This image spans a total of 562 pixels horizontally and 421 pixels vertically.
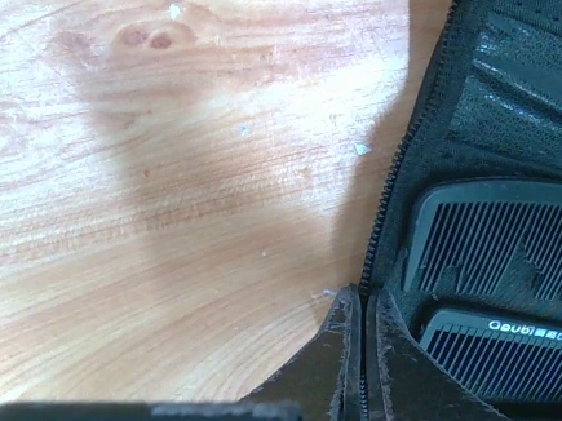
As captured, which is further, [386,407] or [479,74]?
[479,74]

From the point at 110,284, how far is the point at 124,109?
0.04 metres

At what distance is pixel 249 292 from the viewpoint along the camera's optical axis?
0.15 meters

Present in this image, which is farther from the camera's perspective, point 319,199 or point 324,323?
point 319,199

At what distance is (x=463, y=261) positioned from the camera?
0.15 m

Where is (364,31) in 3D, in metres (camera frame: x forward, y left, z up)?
(0.127, -0.019, 0.041)

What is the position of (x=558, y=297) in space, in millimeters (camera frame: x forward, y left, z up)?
(156, -83, -26)

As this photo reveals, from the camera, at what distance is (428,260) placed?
145 millimetres

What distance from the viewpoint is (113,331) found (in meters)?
0.14

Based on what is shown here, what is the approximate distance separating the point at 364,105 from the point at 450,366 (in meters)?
0.08

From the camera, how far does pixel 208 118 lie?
0.423ft

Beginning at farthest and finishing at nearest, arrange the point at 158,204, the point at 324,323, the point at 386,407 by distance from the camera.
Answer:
1. the point at 158,204
2. the point at 324,323
3. the point at 386,407

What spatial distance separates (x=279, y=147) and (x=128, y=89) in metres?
0.03

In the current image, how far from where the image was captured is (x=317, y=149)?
13.5 cm

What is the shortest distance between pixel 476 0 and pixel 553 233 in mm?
67

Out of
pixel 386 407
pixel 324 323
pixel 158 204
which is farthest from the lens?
pixel 158 204

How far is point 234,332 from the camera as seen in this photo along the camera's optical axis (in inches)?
5.88

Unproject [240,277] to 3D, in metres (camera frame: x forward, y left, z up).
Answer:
(0.144, 0.010, -0.017)

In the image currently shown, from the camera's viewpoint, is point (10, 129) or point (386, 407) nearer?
point (386, 407)

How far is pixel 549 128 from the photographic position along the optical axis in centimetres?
13.6

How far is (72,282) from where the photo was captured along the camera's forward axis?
13.7 cm

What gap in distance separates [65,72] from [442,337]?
0.371ft

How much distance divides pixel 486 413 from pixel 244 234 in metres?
0.08
